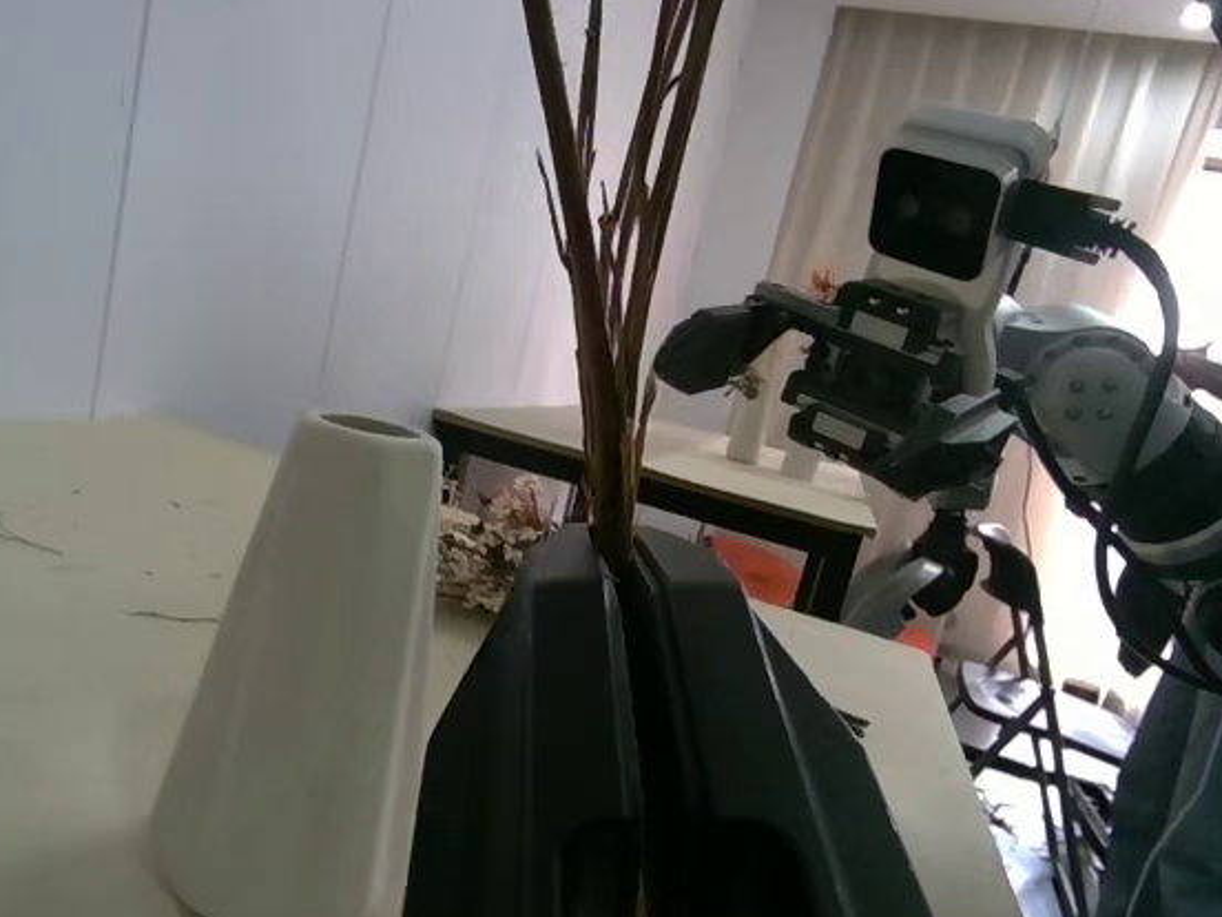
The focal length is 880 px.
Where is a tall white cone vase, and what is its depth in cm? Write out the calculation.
Pixel: (280, 822)
Edges: (214, 642), (419, 714)
Span in the image = √((419 - 214)² + (714 - 642)²) = 217 px
Real span ≈ 6.5 cm
Distance = focal length · real span / span in the image = 880 · 6.5 / 217 = 26.4 cm
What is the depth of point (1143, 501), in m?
0.361
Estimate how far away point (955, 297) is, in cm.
28.3
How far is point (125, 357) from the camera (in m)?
0.872
